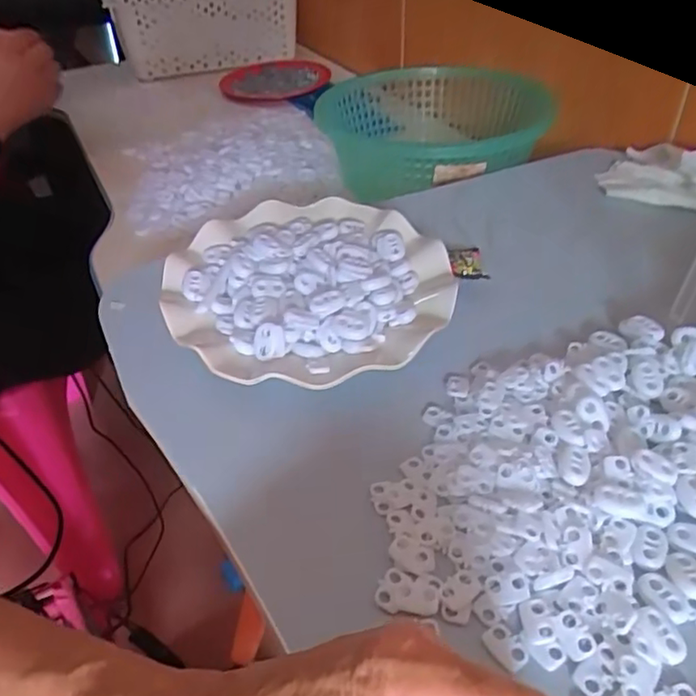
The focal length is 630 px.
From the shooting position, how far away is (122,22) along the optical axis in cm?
115.4

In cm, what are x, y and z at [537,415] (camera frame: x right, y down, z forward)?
(10.0, 3.6, 33.1)

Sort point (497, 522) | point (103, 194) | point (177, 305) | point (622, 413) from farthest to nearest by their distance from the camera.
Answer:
point (103, 194)
point (177, 305)
point (622, 413)
point (497, 522)

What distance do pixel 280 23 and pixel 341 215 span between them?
0.599m

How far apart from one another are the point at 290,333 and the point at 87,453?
2.891 ft

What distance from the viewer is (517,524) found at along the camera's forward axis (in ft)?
0.923

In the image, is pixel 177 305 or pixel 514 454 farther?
pixel 177 305

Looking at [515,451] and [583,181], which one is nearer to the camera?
[515,451]

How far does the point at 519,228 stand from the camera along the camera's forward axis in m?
0.475

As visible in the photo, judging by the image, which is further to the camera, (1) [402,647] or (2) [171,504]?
(2) [171,504]

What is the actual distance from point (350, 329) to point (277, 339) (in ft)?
0.137

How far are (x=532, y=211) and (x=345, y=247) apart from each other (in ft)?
0.560

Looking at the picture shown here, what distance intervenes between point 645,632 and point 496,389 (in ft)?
0.447

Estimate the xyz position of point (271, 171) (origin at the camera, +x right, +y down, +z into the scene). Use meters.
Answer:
(-0.079, -0.182, 0.647)

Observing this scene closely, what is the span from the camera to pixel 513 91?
0.649 m

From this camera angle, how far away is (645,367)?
0.351 m

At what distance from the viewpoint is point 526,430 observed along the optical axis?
32.4 cm

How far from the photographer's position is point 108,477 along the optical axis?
1.124 m

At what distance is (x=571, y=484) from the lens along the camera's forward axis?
29.8cm

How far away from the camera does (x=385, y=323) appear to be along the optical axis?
375 millimetres

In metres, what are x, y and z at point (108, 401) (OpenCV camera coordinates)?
(-0.352, 0.079, 0.922)

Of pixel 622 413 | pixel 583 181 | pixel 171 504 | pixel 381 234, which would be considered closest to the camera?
pixel 622 413

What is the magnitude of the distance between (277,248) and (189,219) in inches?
10.28
